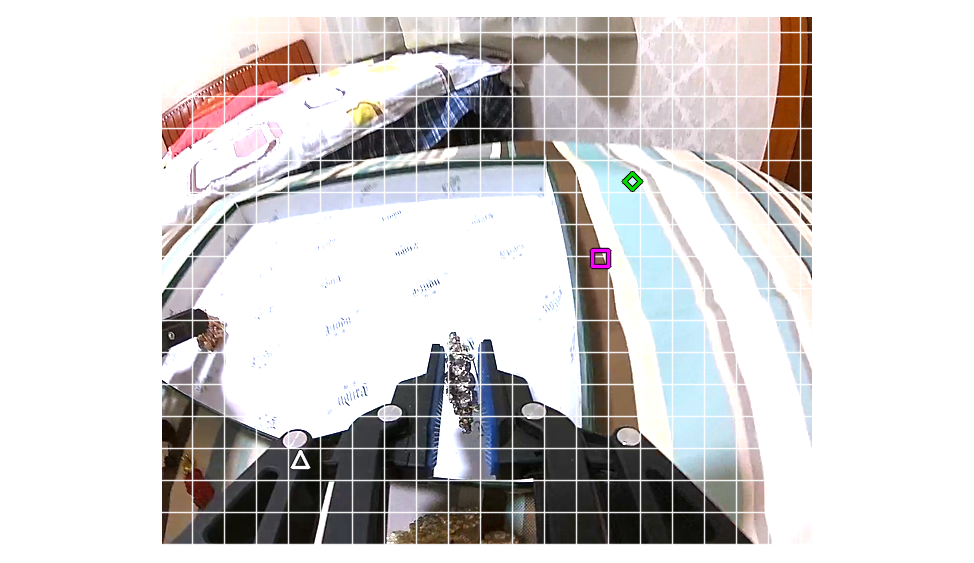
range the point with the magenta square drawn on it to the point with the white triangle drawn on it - 7.4 inches
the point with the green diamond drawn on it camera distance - 9.7 inches
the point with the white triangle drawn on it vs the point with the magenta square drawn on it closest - The point with the white triangle drawn on it
